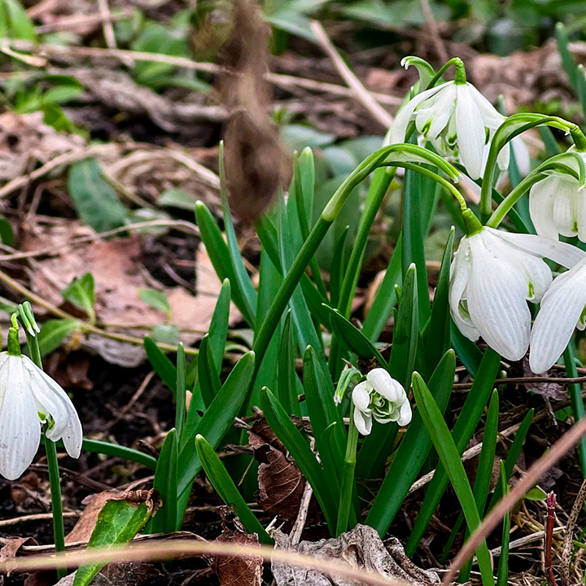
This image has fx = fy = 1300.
Estimate the camera's range to the white snowdrop petal @ (14, 424).
a) 54 mm
b) 89 mm
c) 146 mm
d) 240 mm
-> d
From the camera, how far is the curved flower stem @ (55, 501)?
a) 1180 mm
b) 257 mm
c) 551 mm
d) 120 mm
-> b
